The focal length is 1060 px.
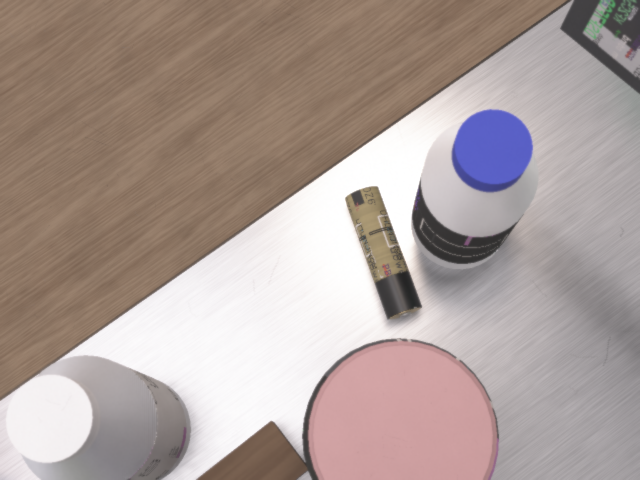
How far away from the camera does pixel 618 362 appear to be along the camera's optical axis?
0.52 metres

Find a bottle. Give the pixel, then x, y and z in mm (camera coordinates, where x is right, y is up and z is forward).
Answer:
(98, 422), at (-79, -65, 375)

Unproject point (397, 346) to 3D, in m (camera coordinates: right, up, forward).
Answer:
(0.031, -0.043, 0.426)

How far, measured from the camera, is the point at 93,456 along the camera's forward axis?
0.39 meters

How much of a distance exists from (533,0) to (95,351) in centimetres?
104.0

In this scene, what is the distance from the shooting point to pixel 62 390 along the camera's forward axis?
367 mm

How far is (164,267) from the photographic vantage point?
4.431ft

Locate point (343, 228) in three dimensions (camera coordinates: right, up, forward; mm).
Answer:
(12, 6, 537)

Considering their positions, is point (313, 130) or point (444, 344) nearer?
point (444, 344)

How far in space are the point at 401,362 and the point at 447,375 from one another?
1.9 centimetres

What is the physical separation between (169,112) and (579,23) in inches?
41.01

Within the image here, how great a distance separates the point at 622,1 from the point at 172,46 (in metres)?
1.11

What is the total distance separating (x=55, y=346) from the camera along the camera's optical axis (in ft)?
4.38

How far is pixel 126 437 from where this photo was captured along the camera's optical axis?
398 mm

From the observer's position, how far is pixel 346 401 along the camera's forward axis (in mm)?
422

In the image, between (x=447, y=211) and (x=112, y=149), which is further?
(x=112, y=149)

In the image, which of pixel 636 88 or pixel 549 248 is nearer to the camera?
pixel 636 88

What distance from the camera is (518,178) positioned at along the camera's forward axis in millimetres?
411
